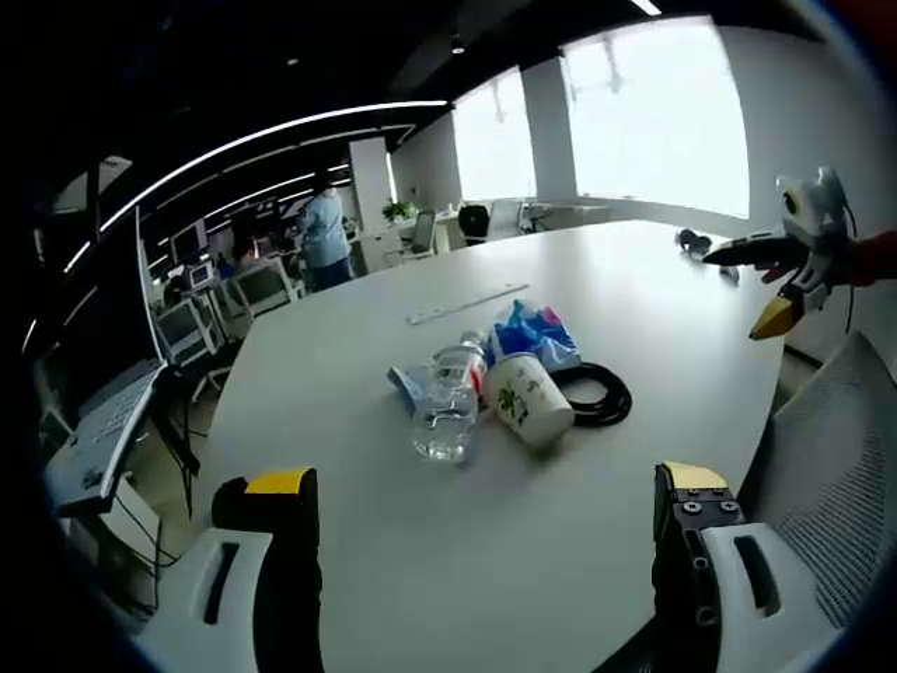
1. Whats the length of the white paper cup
about 9.3cm
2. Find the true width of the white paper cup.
about 5.8cm
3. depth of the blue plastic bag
about 41.3cm
